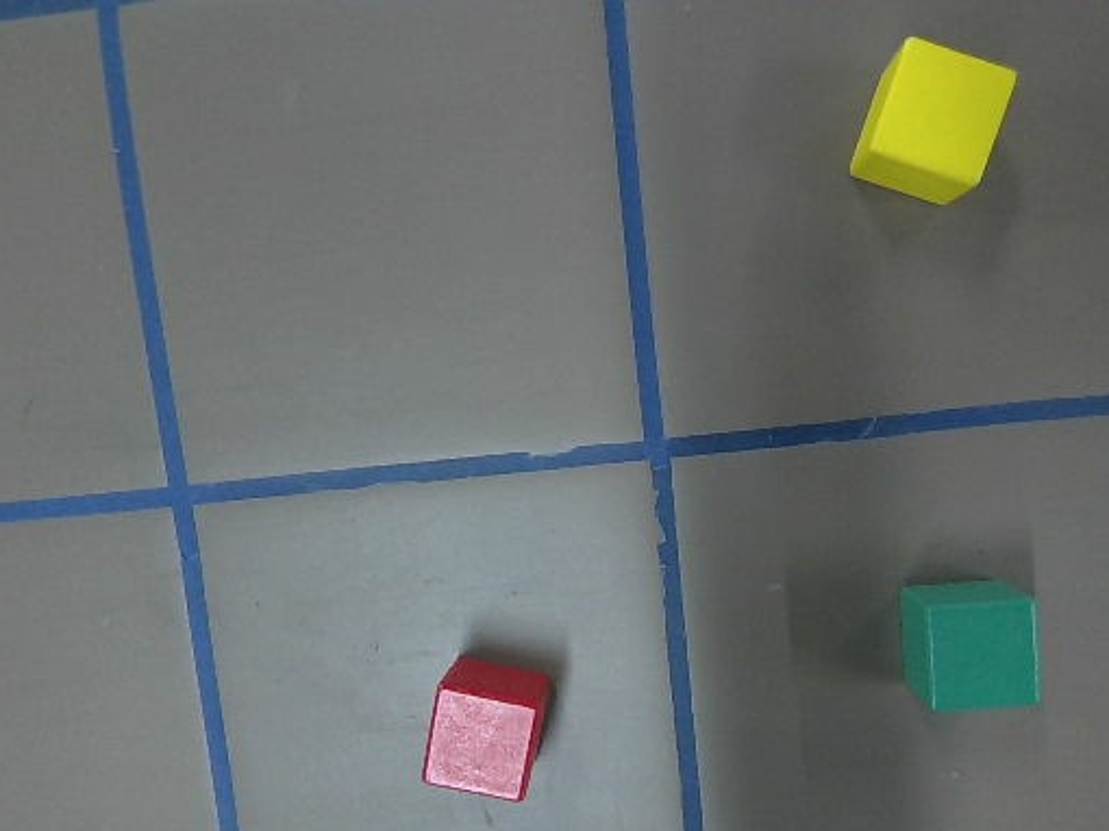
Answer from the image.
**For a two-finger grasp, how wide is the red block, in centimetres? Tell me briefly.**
5 centimetres or so.

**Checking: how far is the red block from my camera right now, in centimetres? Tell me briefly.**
About 46 centimetres from the camera.

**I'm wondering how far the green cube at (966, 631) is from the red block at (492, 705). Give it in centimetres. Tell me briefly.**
Looks like 22 centimetres.

